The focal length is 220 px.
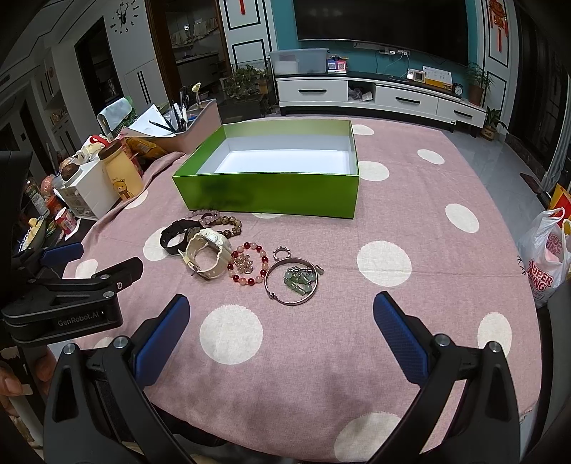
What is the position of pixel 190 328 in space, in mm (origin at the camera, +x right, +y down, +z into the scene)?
(-106, 112, 220)

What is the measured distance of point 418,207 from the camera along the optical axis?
302mm

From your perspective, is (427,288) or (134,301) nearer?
(427,288)

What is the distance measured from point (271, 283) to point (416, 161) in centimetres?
39.2

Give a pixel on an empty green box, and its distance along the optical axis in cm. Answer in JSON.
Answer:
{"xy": [271, 195], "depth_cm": 29.9}

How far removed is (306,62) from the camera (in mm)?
1407

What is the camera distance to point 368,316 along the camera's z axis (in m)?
0.209

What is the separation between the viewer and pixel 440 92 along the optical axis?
1.228 metres

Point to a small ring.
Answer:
[281,253]

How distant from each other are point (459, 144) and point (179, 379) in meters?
2.201

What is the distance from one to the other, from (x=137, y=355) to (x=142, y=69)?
3.140m

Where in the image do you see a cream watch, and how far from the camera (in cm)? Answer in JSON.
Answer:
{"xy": [205, 252], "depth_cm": 29.5}

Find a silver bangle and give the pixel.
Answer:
[291, 280]

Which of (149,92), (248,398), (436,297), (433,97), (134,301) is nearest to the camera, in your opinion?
(248,398)

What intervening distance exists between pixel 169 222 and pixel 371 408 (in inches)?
15.44

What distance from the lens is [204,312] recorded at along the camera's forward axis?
233mm

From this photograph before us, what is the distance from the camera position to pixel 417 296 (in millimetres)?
212

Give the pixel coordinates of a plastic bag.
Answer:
(546, 257)

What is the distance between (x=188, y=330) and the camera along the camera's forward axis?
0.219 m

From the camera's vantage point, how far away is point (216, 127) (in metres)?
0.595

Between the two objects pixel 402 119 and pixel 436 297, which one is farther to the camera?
pixel 402 119

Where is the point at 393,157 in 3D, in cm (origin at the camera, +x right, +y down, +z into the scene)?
(23.6, -15.7, 40.5)

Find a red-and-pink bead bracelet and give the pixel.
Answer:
(249, 264)
